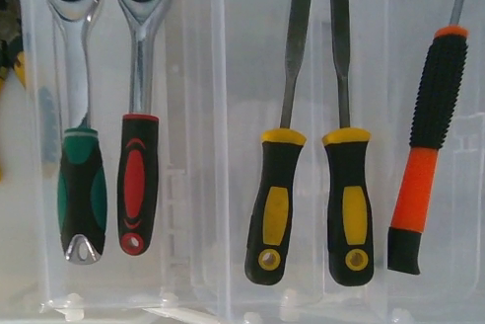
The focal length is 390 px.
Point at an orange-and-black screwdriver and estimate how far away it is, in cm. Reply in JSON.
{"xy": [426, 178], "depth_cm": 14.8}
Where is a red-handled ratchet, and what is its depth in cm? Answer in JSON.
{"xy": [137, 188], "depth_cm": 18.1}
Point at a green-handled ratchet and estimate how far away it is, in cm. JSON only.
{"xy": [81, 198], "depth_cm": 18.3}
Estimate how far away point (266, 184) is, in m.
0.150
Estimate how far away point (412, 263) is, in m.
0.151
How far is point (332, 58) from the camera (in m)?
0.161
